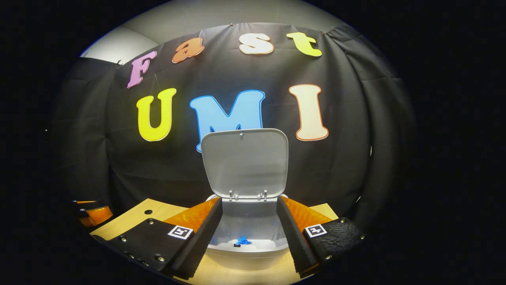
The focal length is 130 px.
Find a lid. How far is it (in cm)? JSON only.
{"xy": [245, 153], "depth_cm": 27.0}
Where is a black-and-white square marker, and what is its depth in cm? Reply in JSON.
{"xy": [315, 230], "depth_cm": 5.8}
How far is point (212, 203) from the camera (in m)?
0.129
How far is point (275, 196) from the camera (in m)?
0.286
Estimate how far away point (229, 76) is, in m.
0.512
